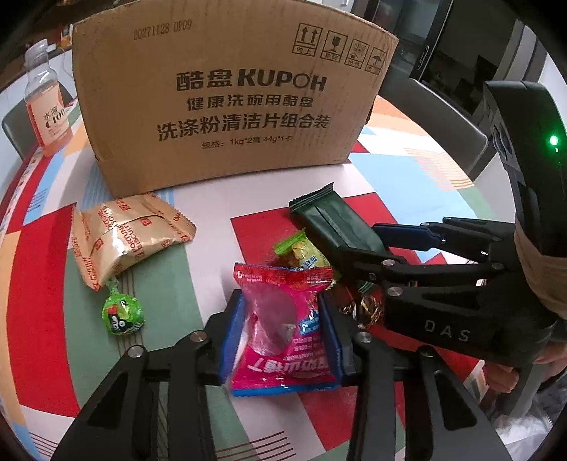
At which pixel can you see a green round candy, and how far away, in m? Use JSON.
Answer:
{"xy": [122, 315], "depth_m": 0.088}

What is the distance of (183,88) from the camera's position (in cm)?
9.8

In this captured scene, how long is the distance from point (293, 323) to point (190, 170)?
0.134m

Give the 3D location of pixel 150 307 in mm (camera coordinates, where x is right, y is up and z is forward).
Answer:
(-81, -41, 114)

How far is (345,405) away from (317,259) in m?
0.098

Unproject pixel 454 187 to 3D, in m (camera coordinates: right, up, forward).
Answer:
(0.306, 0.095, 0.286)

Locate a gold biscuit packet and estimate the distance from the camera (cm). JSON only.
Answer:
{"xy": [124, 233], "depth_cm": 10.2}

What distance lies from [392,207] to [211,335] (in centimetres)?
20.5

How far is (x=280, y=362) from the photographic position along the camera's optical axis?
0.311ft

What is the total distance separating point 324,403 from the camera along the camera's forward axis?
0.102m

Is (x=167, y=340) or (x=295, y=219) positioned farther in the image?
(x=295, y=219)

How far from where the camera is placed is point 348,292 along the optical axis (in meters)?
0.142

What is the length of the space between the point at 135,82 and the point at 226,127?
2.90 inches

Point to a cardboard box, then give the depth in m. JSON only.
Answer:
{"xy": [226, 99], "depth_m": 0.117}

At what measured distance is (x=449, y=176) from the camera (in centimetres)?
30.3

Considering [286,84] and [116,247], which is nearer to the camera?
[116,247]

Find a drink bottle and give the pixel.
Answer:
(46, 103)

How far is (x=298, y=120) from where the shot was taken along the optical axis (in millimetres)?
151

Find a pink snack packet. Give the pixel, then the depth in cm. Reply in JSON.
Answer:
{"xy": [283, 319], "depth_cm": 10.3}

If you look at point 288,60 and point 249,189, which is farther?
point 249,189

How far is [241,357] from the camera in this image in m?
0.099

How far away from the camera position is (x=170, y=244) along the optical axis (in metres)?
0.139
